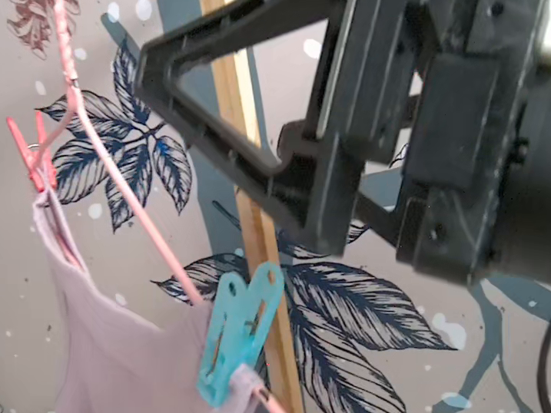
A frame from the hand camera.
depth excess of pixel (383,348) over pixel (537,122): 42 cm
depth excess of pixel (150,282) over pixel (198,123): 46 cm
depth excess of pixel (30,52) over pixel (489,209): 42 cm
line length pixel (383,348) to pixel (489,209): 46 cm
